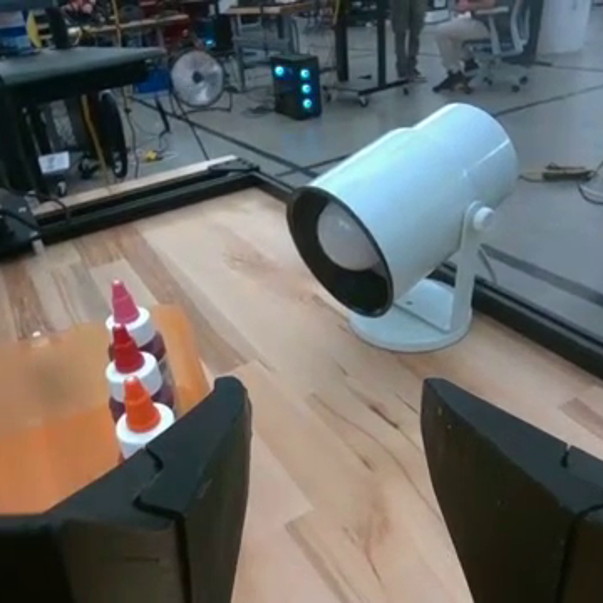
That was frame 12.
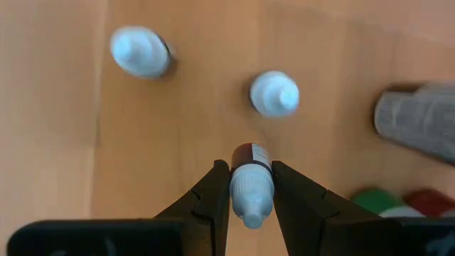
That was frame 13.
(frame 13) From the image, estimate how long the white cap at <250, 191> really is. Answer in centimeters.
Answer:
Roughly 2.5 cm.
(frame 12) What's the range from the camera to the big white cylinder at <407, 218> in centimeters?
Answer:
Depth: 35.6 cm.
